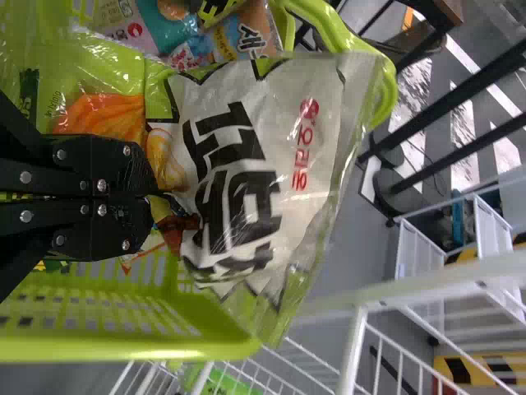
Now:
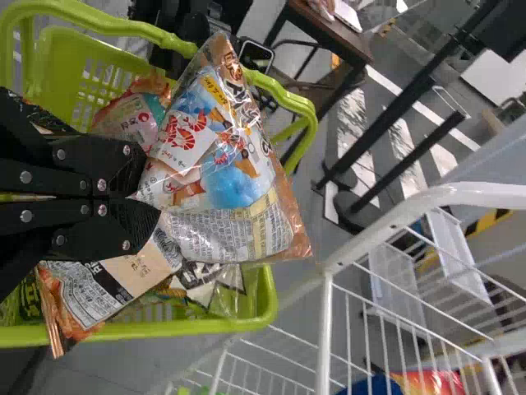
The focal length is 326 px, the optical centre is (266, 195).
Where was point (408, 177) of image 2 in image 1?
[461, 166]
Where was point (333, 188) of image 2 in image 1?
[376, 163]
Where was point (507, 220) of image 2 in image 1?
out of view
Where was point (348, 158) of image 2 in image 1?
[400, 135]
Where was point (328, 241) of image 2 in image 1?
[358, 221]
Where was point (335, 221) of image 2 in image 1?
[371, 200]
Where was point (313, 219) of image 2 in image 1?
[348, 194]
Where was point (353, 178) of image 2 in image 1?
[400, 157]
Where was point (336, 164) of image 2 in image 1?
[385, 139]
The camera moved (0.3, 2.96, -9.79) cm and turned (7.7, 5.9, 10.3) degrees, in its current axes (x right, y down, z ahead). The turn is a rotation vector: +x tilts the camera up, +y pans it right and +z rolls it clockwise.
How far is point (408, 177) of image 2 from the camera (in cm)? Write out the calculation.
In image 1: (461, 166)
Lens distortion: small
With the camera's turn undone = (461, 166) rotated by (-7.7, -5.9, -10.3) degrees = (413, 181)
Disparity in x = 413 - 408 = 5 px, too small to triangulate
Depth by eye ~ 312.6 cm
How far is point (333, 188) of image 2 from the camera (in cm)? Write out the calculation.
In image 1: (376, 163)
Lens distortion: small
With the camera's turn undone = (376, 163) rotated by (-7.7, -5.9, -10.3) degrees = (336, 191)
Disparity in x = 336 - 333 = 3 px, too small to triangulate
Depth by eye ~ 229.3 cm
